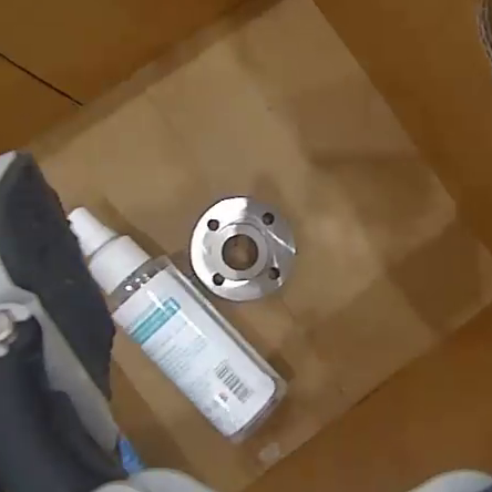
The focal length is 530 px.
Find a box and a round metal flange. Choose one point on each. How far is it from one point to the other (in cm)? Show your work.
Box: at (183, 26), depth ≈ 27.8 cm
Round metal flange: at (241, 247), depth ≈ 28.8 cm
Difference in the image plane ≈ 12.1 cm
Depth difference = 28.8 − 27.8 = 1.0 cm
Total distance = √(difference in the image plane² + depth difference²) = √(12.1² + 1.0²) = 12.1 cm
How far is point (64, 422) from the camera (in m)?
0.07
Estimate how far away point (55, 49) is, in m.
0.22
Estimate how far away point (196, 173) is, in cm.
29.6
